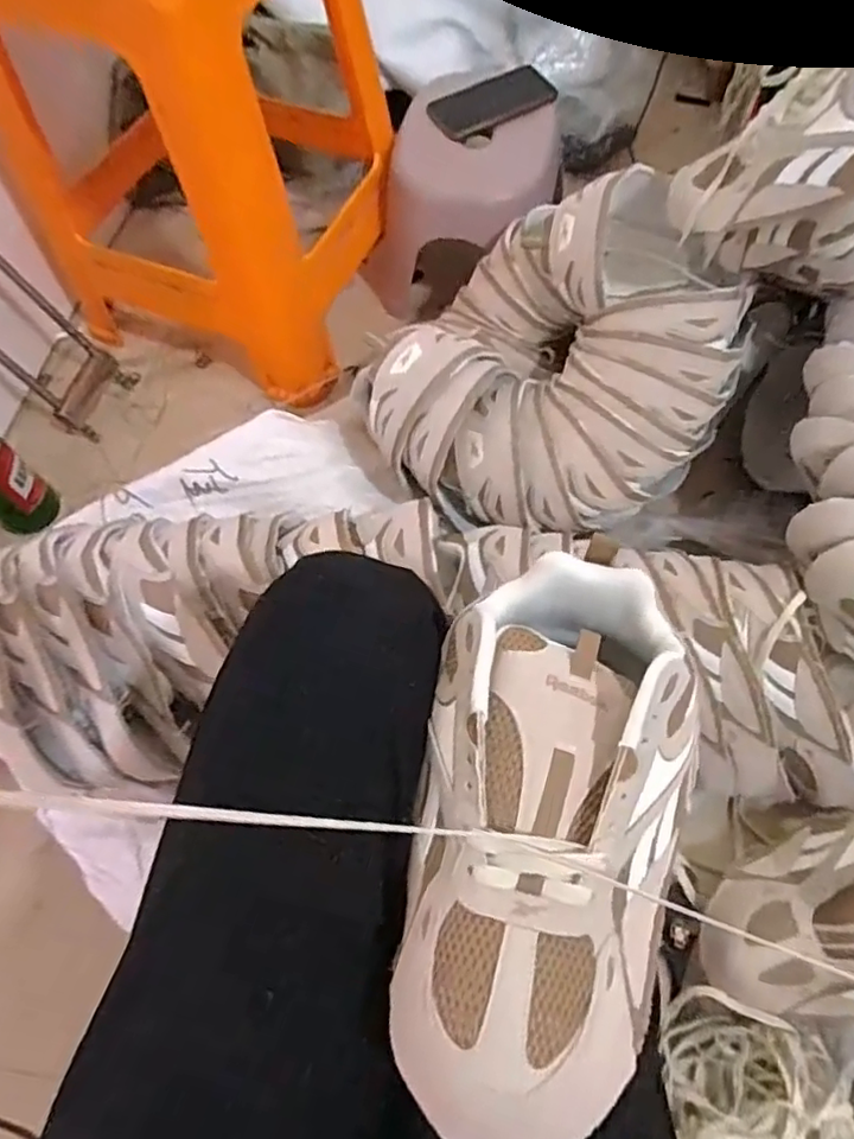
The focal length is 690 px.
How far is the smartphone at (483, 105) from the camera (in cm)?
90.7
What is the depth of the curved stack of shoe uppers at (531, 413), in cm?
72.6
